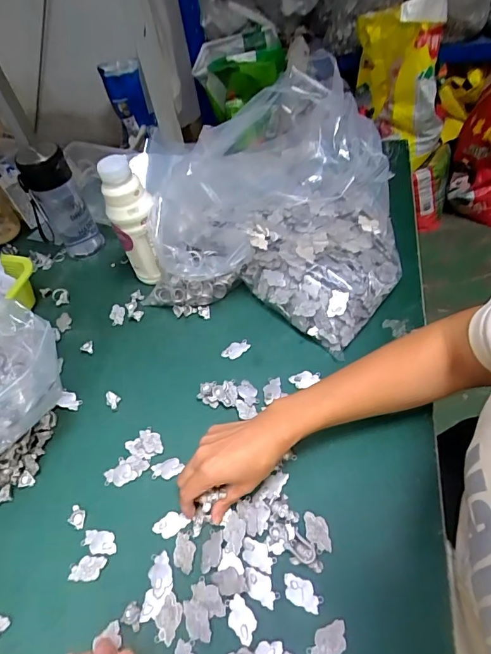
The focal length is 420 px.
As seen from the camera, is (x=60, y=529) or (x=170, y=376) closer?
(x=60, y=529)

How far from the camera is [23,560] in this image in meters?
0.44

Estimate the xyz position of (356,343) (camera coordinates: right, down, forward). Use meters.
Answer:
(0.144, 0.022, 0.549)

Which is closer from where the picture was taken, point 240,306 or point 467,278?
point 240,306

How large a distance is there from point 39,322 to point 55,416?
0.545ft

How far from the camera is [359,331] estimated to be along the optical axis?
0.56 meters

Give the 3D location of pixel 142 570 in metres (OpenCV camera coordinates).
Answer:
(-0.101, 0.238, 0.416)

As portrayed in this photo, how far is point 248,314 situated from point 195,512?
0.911 feet

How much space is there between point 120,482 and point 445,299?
1341mm

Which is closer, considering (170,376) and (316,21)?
(170,376)

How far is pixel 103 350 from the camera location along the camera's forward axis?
0.61 meters

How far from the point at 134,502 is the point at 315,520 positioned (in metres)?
0.19

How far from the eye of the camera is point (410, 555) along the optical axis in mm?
393

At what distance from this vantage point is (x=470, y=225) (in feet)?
5.72

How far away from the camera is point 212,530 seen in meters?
0.43

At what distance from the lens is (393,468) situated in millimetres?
444

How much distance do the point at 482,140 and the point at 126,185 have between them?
1481 mm

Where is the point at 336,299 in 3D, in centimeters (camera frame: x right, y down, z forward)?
(11.8, -3.6, 54.9)

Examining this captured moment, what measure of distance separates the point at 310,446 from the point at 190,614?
198mm

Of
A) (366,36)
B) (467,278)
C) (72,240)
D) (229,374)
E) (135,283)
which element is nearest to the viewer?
(229,374)

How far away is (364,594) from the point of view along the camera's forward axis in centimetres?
37.9

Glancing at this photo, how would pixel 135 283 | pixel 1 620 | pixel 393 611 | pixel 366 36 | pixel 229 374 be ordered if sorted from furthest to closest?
pixel 366 36, pixel 135 283, pixel 229 374, pixel 1 620, pixel 393 611

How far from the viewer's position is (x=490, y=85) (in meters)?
1.58
